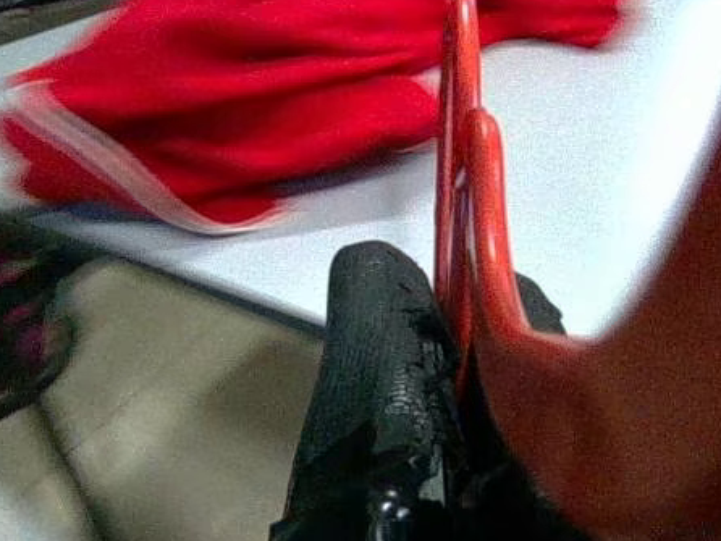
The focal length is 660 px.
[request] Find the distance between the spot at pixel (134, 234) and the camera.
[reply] 36.9 cm
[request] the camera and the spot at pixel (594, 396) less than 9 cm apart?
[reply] yes
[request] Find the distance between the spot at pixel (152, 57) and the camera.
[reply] 34.2 cm
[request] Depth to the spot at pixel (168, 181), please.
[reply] 35.0 cm
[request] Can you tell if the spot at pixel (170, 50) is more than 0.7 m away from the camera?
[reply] no
